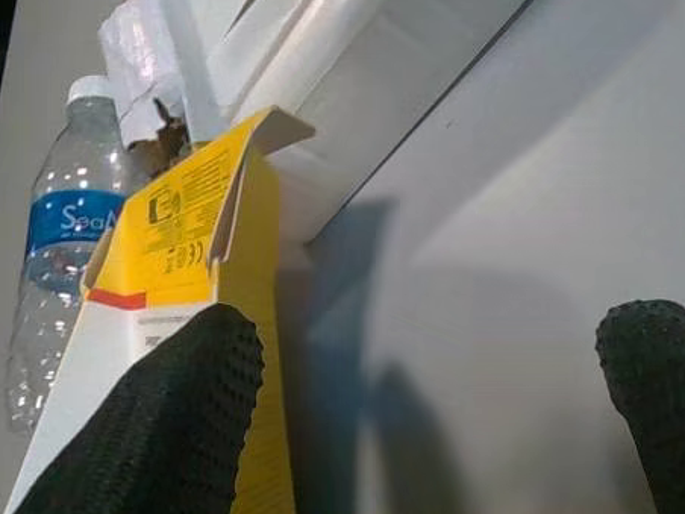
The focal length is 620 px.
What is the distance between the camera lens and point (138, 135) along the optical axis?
23.8cm

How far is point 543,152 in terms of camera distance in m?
0.126

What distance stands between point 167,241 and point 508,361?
101 millimetres

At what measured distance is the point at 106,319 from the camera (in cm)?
18.9

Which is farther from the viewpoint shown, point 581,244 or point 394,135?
point 394,135

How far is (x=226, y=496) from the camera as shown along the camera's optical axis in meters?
0.083

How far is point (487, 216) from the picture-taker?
0.133m

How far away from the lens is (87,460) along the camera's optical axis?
6.6 centimetres

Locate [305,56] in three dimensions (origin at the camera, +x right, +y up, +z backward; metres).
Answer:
(-0.009, 0.050, -0.156)

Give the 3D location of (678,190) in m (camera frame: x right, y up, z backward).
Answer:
(0.059, 0.012, -0.105)

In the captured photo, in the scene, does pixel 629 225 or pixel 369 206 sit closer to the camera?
pixel 629 225

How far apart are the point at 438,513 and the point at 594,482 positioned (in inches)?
1.39

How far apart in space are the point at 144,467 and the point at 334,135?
11.3 centimetres

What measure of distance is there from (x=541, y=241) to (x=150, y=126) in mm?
164

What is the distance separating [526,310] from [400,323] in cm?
3.4

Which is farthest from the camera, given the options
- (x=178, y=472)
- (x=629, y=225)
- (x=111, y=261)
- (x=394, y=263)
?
(x=111, y=261)

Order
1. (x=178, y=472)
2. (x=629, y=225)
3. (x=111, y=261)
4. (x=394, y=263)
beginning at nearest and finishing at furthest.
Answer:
(x=178, y=472), (x=629, y=225), (x=394, y=263), (x=111, y=261)

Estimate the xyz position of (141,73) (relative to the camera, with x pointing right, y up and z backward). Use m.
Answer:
(-0.078, 0.071, -0.246)

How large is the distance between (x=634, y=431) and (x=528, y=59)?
85 mm

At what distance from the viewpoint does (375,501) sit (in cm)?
13.6

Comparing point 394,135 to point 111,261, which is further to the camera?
point 111,261

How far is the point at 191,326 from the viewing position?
0.302 ft

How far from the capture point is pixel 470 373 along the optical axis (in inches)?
4.96
